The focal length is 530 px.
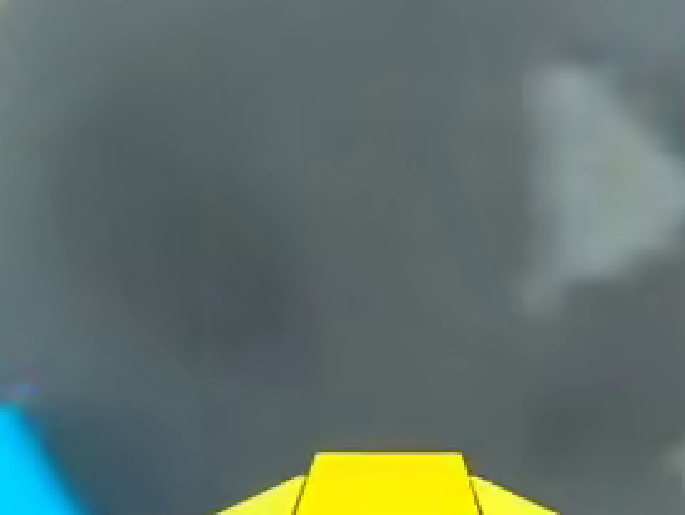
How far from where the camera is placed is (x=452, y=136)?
15.3 cm

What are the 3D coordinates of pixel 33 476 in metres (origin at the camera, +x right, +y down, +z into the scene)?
(-0.129, 0.087, 0.177)

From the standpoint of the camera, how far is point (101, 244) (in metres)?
0.18

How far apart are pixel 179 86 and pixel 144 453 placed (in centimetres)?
13.3

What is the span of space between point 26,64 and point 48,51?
0.050 ft

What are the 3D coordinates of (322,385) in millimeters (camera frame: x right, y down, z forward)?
(-7, 40, 161)

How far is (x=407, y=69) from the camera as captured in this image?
0.16m

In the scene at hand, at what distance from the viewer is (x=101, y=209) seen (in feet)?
0.60

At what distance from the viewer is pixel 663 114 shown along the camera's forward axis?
0.14 meters

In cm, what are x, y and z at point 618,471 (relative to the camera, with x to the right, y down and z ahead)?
(8.5, 6.6, 13.8)

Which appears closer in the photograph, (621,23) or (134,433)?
(621,23)

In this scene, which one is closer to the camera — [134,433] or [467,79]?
[467,79]

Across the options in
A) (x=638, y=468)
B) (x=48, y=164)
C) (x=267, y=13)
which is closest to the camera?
(x=638, y=468)

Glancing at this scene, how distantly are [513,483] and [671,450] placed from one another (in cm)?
5.2

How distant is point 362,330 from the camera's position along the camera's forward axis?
0.520 feet

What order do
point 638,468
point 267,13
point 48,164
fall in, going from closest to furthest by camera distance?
1. point 638,468
2. point 267,13
3. point 48,164

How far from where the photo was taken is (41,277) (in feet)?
0.63

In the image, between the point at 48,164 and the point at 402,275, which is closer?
the point at 402,275

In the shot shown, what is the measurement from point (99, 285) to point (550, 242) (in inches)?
6.17

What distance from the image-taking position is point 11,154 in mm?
198

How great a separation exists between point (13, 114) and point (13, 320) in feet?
0.30

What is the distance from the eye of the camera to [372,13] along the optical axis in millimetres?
159
